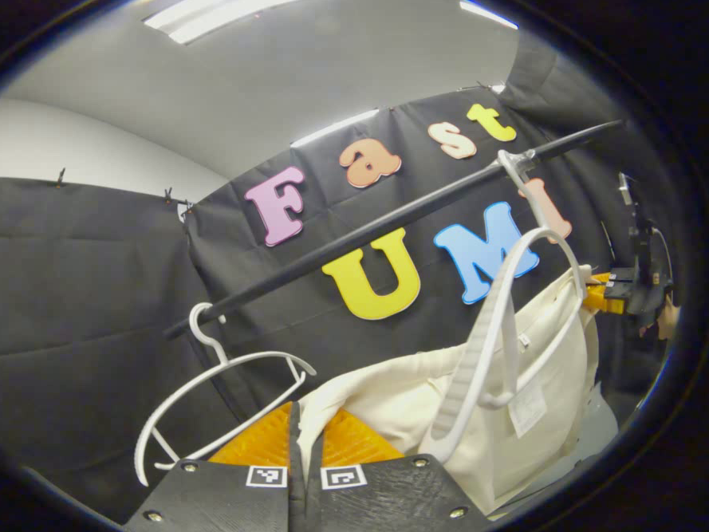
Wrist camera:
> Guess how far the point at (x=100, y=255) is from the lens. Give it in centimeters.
That's 53.1 cm.
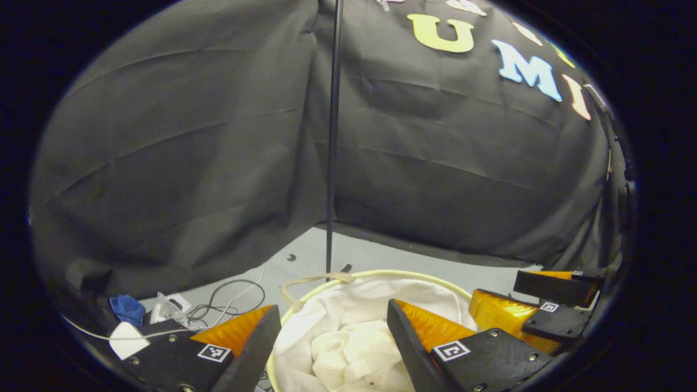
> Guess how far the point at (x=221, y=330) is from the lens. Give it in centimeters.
That's 8.0 cm.
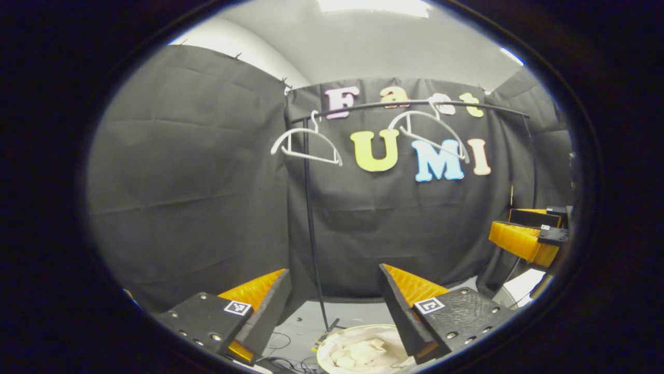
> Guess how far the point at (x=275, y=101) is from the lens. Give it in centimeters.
That's 107.0 cm.
